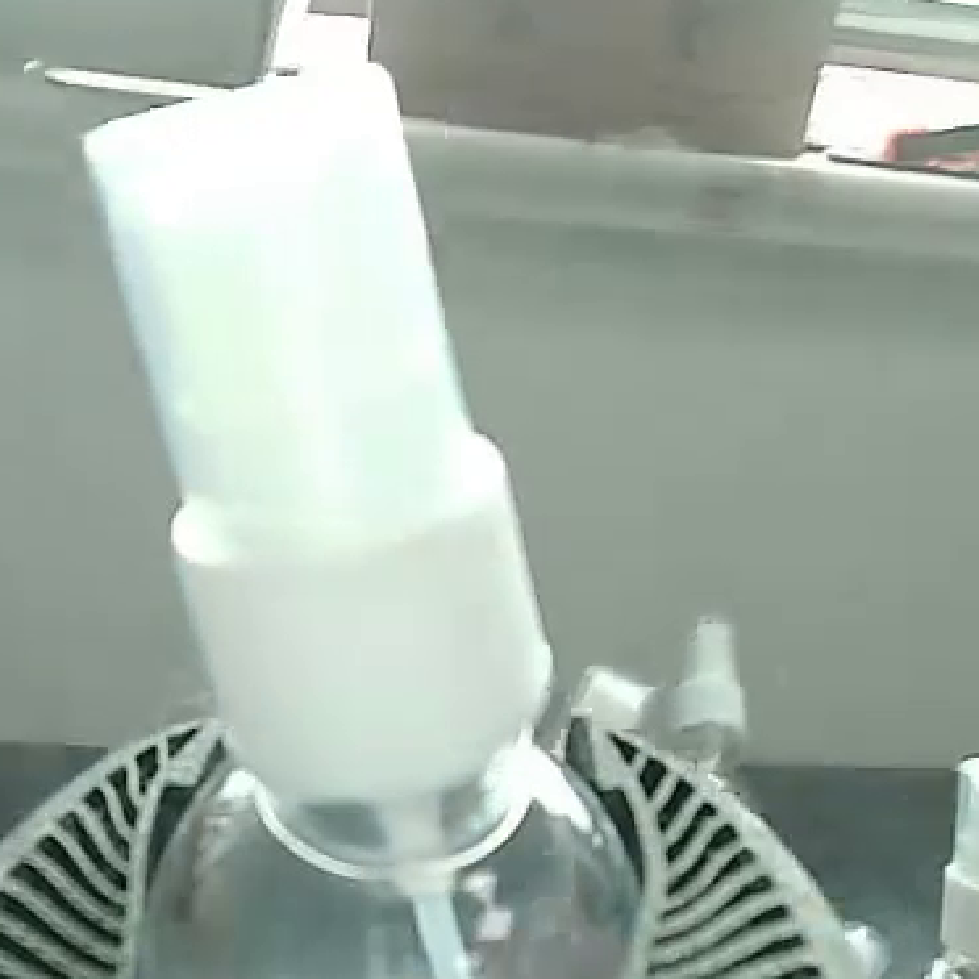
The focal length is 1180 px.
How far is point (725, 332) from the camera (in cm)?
49.4
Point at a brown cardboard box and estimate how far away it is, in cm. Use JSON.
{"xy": [575, 11], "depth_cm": 47.6}
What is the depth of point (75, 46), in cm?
42.4
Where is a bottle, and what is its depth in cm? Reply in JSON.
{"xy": [393, 901], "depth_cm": 9.5}
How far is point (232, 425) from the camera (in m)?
0.08
